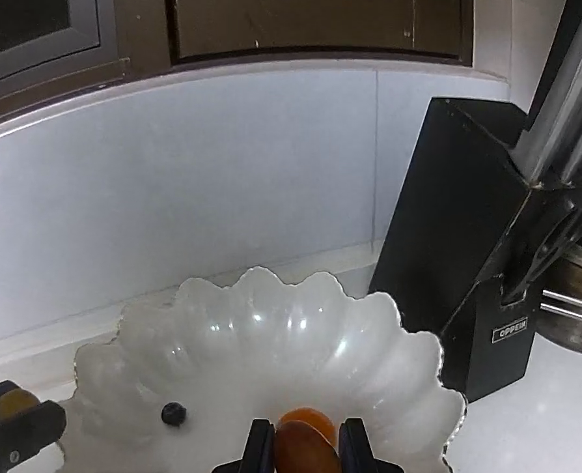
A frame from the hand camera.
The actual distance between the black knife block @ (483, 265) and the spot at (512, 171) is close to seven centimetres.
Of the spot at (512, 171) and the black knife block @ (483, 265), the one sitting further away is the black knife block @ (483, 265).
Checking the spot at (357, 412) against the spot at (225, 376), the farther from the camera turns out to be the spot at (225, 376).
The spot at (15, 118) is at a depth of thirty centimetres.
